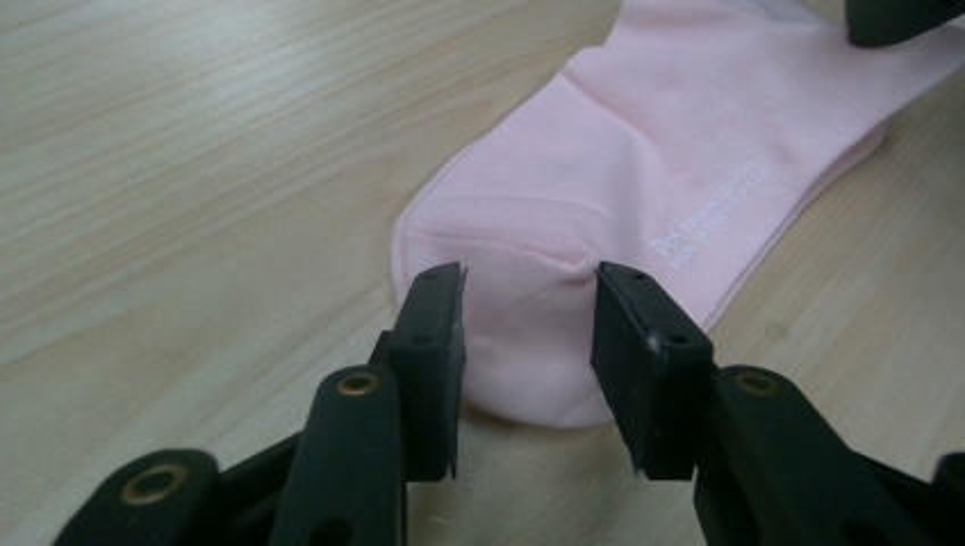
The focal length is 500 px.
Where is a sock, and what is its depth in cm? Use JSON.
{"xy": [654, 167], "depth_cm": 14.5}
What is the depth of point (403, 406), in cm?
7.2
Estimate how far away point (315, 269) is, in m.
0.126
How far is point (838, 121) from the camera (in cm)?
15.8
